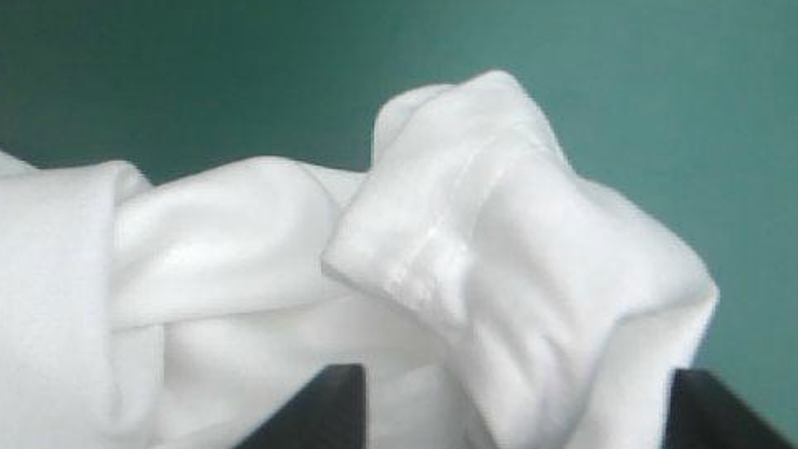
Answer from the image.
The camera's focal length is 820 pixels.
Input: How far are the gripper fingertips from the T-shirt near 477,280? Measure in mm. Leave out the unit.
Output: 27
